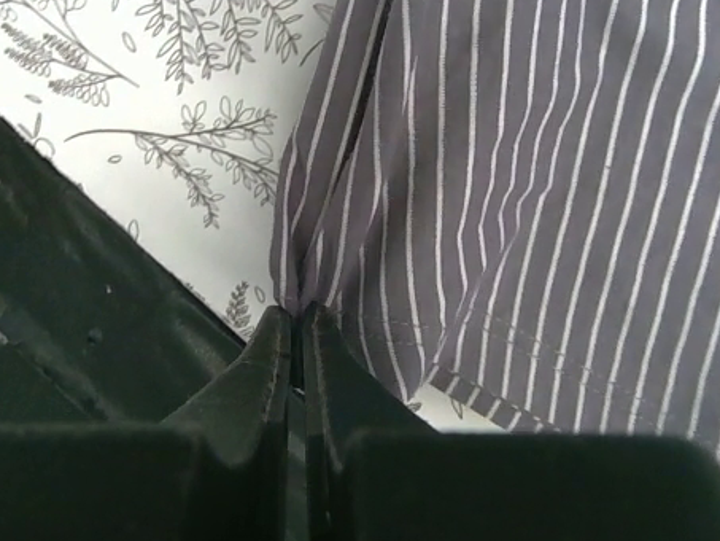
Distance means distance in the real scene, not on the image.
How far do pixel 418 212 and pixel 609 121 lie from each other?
0.161 feet

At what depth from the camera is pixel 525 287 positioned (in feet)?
0.547

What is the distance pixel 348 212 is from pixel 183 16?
68 mm

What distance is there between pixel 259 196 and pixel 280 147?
0.015 metres

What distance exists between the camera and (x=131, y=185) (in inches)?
7.00

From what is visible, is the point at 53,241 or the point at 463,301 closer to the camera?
the point at 463,301

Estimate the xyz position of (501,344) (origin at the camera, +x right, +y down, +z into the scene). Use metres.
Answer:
(0.038, 0.020, 0.173)

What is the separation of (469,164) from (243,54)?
0.065 meters

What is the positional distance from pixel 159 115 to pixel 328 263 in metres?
0.064

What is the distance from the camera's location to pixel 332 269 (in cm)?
16.1

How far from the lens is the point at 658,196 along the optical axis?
0.154 m

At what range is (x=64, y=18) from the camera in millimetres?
163

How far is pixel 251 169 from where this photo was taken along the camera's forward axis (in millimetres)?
170

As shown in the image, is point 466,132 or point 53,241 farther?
point 53,241

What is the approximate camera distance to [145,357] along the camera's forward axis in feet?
0.656

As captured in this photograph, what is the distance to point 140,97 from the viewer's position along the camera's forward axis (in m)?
0.168

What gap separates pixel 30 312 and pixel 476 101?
15.8 centimetres

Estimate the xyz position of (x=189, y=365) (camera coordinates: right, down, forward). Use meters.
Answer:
(-0.054, 0.030, 0.198)

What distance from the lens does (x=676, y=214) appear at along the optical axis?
0.155m

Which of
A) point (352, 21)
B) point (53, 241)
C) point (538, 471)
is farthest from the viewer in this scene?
point (53, 241)

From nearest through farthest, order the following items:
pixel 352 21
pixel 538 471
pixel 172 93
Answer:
1. pixel 538 471
2. pixel 352 21
3. pixel 172 93

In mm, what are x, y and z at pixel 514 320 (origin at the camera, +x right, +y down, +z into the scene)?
(41, 13, 170)

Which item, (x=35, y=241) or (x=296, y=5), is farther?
(x=35, y=241)
